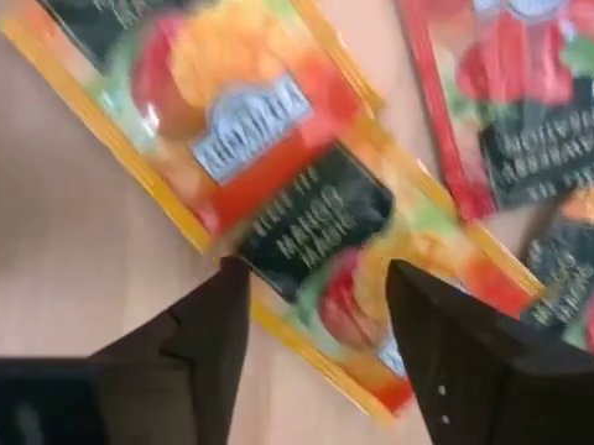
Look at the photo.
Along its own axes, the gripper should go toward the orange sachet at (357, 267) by 1 cm to the right and 0 cm up.
